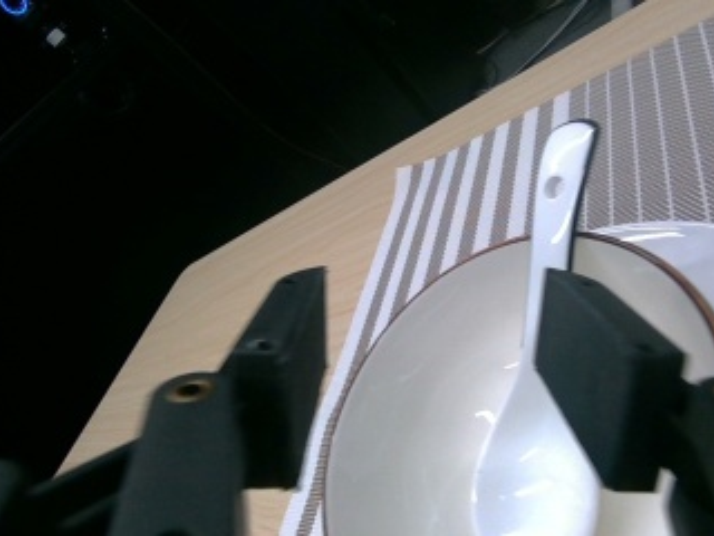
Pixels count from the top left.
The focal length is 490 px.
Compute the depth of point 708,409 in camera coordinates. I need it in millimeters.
60 mm

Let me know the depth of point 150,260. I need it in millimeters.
1368 mm

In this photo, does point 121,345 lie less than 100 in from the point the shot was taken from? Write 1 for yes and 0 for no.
1

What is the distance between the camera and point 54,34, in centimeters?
128.5 cm

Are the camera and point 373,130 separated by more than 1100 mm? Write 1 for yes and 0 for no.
1

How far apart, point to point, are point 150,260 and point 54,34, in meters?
0.620 m

